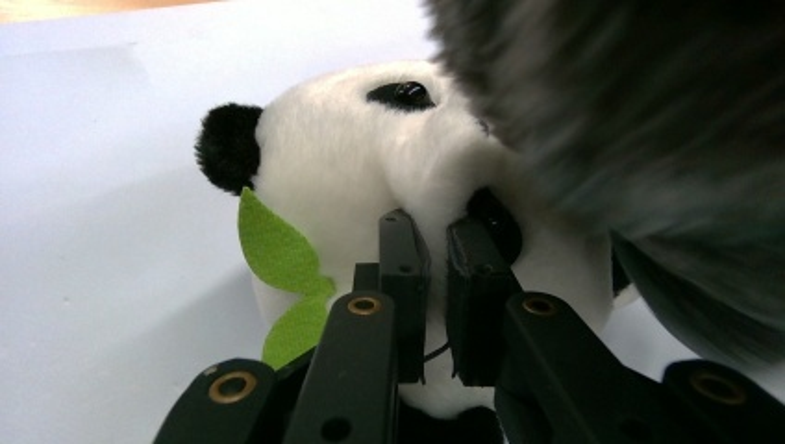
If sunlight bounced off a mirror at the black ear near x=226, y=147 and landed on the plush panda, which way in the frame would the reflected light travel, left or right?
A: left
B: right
B
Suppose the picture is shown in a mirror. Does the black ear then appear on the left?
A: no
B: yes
A
